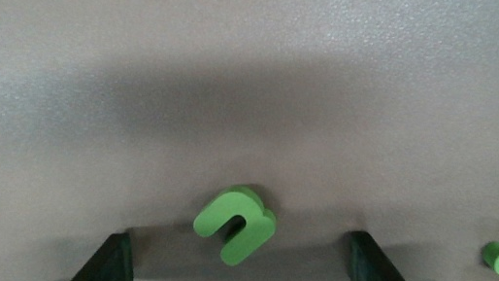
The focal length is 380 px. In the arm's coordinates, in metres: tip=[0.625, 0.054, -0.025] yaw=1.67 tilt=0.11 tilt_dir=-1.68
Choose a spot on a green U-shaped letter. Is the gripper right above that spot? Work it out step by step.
Green U-shaped letter: at (254, 225)
Going straight down, the gripper lands at: (242, 237)
Offset right in the image ≈ 0.009 m
Offset up in the image ≈ 0.018 m
Image right, in the arm's axes = (cos(yaw), sin(yaw)) = (cos(1.67), sin(1.67)) = (-0.099, 0.995)
Image up, in the arm's axes = (-sin(yaw), cos(yaw)) = (-0.995, -0.099)
Move = offset right × image right + offset up × image up = 0.009 × (-0.099, 0.995) + 0.018 × (-0.995, -0.099) = (-0.019, 0.007) m
New position = tip + move = (0.625, 0.054) + (-0.019, 0.007) = (0.606, 0.061) m
Distance to move = √((-0.019)² + 0.007²) = 0.02025 m
Lined up (within 0.02 m)? 0.02025 ≥ 0.02, so no
